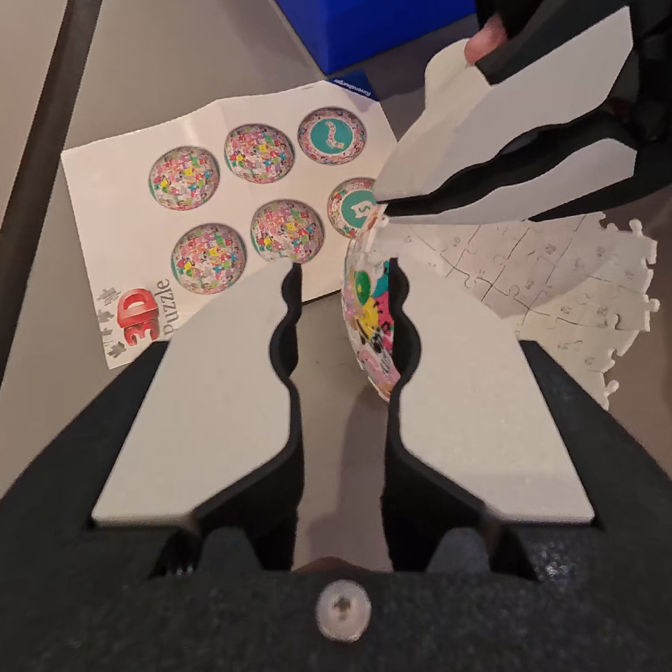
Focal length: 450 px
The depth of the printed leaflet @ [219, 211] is 11.0 in.
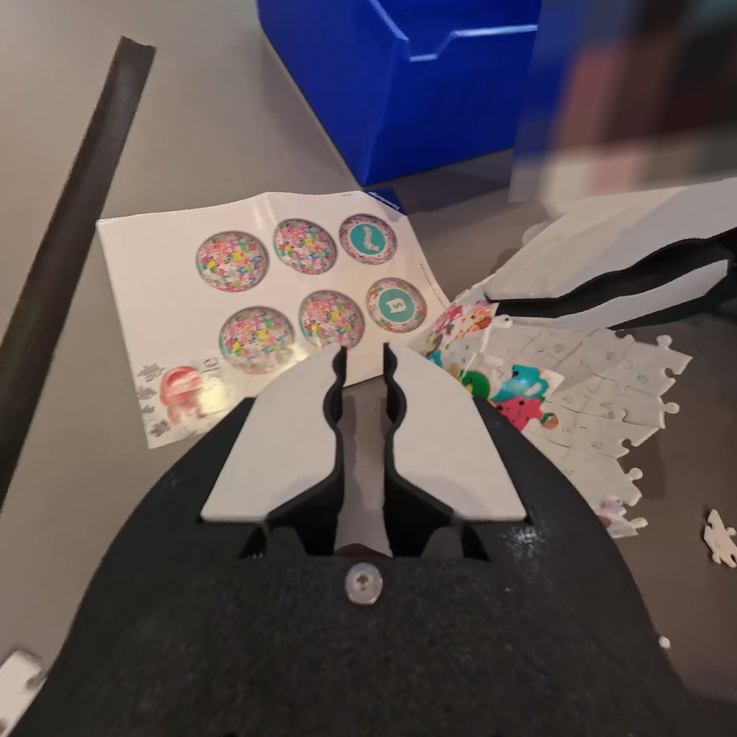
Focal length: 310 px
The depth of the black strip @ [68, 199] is 7.6 in.
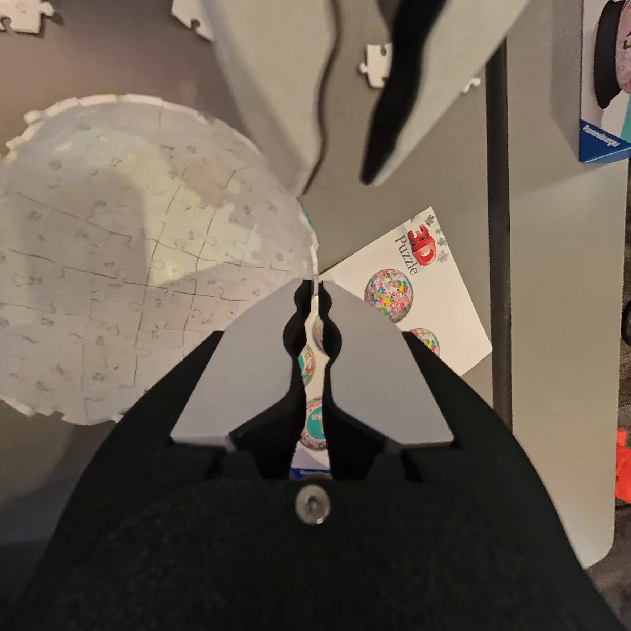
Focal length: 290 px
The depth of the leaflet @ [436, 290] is 9.7 in.
